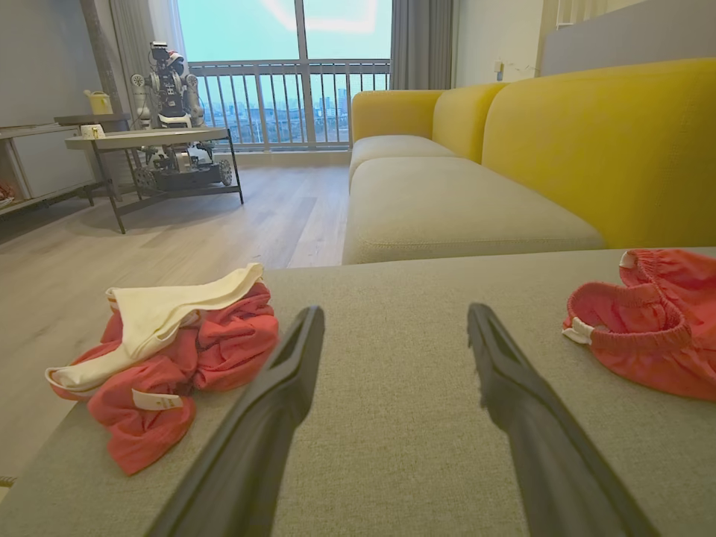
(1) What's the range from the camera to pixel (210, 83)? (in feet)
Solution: roughly 12.8 feet
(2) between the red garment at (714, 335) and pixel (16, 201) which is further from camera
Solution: pixel (16, 201)
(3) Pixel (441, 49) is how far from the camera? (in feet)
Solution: roughly 11.3 feet
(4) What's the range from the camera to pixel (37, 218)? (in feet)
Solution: roughly 7.8 feet
